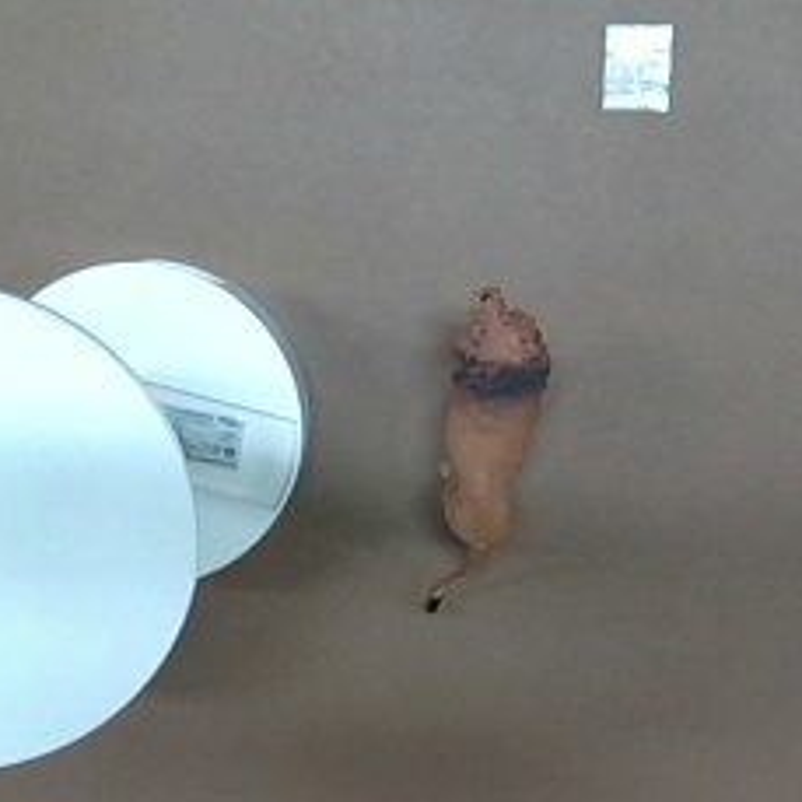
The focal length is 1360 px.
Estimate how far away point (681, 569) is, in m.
0.54
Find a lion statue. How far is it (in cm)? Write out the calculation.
Position in the image: (495, 443)
Edges: (441, 444), (527, 459)
Apparent span = √((527 - 441)² + (459 - 444)²) = 87 px
Real span ≈ 3.1 cm
Depth = focal length · real span / apparent span = 1360 · 3.1 / 87 = 48.5 cm
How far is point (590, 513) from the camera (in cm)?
53.3
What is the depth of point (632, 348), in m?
0.52
